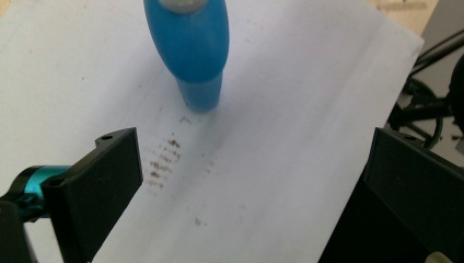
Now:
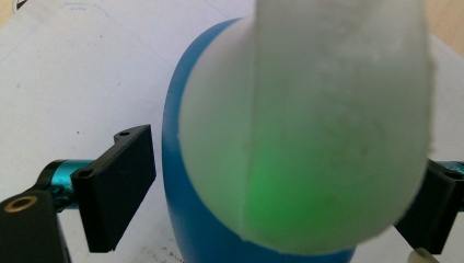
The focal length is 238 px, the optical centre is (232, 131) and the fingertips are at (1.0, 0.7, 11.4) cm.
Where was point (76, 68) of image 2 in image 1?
[71, 33]
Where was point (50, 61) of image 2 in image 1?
[51, 31]
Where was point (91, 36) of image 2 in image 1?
[77, 8]
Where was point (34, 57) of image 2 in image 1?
[37, 29]
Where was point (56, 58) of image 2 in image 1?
[54, 28]
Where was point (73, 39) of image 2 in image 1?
[65, 12]
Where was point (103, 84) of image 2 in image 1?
[94, 42]
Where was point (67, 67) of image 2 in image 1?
[64, 33]
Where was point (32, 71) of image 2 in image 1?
[38, 40]
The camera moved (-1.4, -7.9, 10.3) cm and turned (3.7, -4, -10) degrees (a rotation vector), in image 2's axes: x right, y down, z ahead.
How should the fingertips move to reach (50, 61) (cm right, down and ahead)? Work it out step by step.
Same point in image 1: (51, 31)
Lens distortion: small
Corrected for the turn = (51, 31) rotated by (-3.7, 4, 10) degrees = (97, 27)
Disparity in x = 97 - 50 = 47 px
Pixels from centre = 97 - 232 = -135 px
Depth = (focal length × move right - pixels from centre × move ahead) / disparity = (238 × (-1.4) - (-135) × 10.3) / 47 = (-333.2 - (-1390.5)) / 47 = 1057.3 / 47 = 22.5 cm
Right of the camera = (x - centre x) × depth / focal length = (50 - 232) × 22.5 / 238 = -17.2 cm
Down from the camera = (y - centre y) × depth / focal length = (61 - 131) × 22.5 / 238 = -6.6 cm
Offset = (right, down, depth) - fingertips = (-17.2, -6.6, 22.5) - (1.0, 0.7, 11.4) = (-18.2, -7.3, 11.1) cm
Would closing now pinch that exact spot? no
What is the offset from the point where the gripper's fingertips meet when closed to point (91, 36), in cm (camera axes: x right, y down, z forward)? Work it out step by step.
Same point in image 1: (77, 8)
Lens distortion: small
Corrected for the turn = (77, 8) rotated by (-3.7, 4, 10) degrees = (124, 9)
Disparity in x = 124 - 91 = 33 px
Pixels from centre = 124 - 232 = -108 px
Depth = (focal length × move right - pixels from centre × move ahead) / disparity = (238 × (-1.4) - (-108) × 10.3) / 33 = (-333.2 - (-1112.4)) / 33 = 779.2 / 33 = 23.6 cm
Right of the camera = (x - centre x) × depth / focal length = (91 - 232) × 23.6 / 238 = -14.0 cm
Down from the camera = (y - centre y) × depth / focal length = (36 - 131) × 23.6 / 238 = -9.4 cm
Offset = (right, down, depth) - fingertips = (-14.0, -9.4, 23.6) - (1.0, 0.7, 11.4) = (-15.0, -10.1, 12.2) cm
Would closing now pinch that exact spot? no
